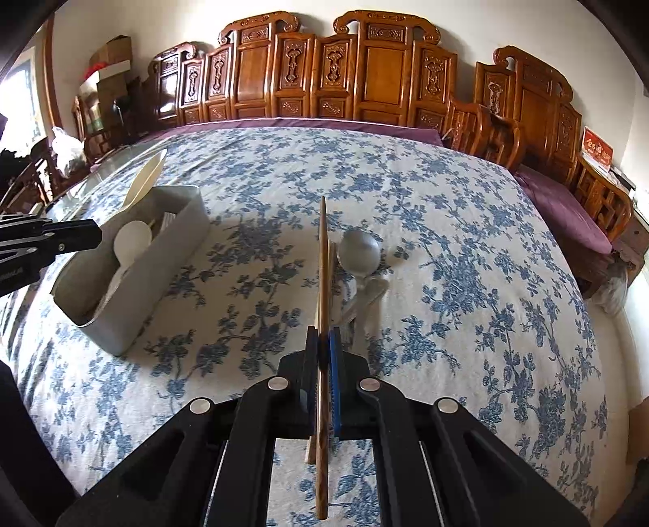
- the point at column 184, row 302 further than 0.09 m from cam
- yes
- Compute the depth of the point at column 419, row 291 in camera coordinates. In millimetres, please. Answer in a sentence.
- The distance from the camera to the point at column 419, row 291 is 222 mm.
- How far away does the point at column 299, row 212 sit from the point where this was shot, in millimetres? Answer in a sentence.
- The point at column 299, row 212 appears at a camera distance of 303 mm.
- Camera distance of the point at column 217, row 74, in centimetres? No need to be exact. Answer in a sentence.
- The estimated depth of the point at column 217, row 74 from the camera is 102 cm.
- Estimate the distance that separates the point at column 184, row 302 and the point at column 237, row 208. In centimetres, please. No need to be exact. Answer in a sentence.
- The distance of the point at column 184, row 302 from the point at column 237, row 208 is about 15 cm.
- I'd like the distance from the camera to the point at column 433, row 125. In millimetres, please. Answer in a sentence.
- Along the camera's viewing axis, the point at column 433, row 125 is 942 mm out.
